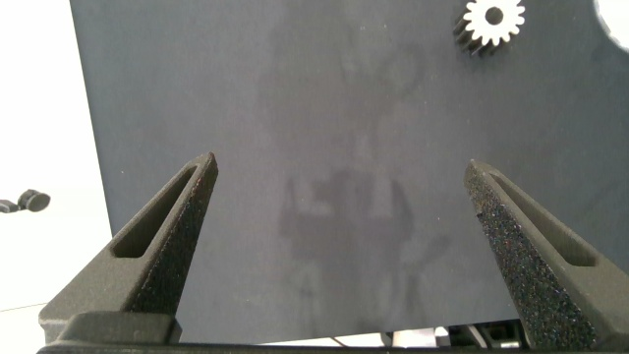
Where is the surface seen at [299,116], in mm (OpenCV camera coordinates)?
(-15, -61, 327)

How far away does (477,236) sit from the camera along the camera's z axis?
316 millimetres

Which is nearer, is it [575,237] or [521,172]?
[575,237]

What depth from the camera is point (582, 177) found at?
303 millimetres

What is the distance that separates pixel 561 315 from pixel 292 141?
27.6 cm

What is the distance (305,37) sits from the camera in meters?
0.322

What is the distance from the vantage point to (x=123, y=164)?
13.57 inches

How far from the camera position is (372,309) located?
0.329m

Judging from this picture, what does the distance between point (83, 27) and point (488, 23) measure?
0.413 m

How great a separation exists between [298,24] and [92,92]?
9.24 inches

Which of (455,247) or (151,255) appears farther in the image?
(455,247)

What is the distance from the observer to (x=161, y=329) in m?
0.061

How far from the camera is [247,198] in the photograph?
1.102 feet

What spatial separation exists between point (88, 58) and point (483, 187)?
0.404 metres

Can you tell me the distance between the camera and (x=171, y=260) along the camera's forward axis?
85mm

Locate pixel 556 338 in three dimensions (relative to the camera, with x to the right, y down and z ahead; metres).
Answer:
(0.058, 0.039, 0.075)

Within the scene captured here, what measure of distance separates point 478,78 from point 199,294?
1.196 ft

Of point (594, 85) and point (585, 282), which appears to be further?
point (594, 85)

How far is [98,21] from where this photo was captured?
34.0cm

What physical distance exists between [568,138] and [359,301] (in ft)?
0.852

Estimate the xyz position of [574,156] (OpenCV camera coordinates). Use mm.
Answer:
(250, -19, 303)
